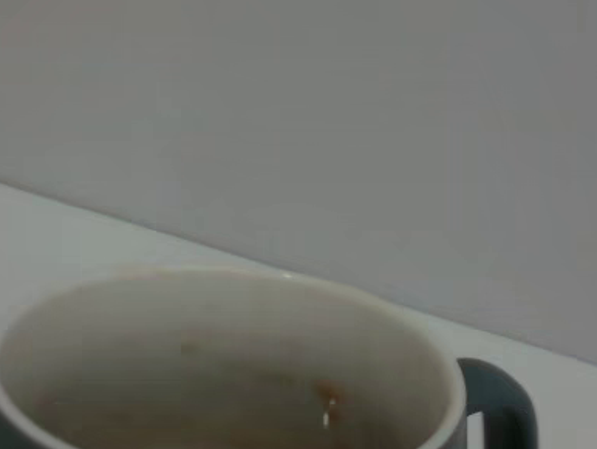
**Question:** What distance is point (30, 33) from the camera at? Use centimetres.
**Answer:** 47cm.

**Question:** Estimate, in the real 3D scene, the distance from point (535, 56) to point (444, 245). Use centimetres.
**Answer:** 9cm.

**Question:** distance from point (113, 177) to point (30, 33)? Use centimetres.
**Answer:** 8cm.

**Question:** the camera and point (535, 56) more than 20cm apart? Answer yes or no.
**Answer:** Yes.

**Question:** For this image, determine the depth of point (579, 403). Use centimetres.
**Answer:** 37cm.

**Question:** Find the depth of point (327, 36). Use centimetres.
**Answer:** 39cm.

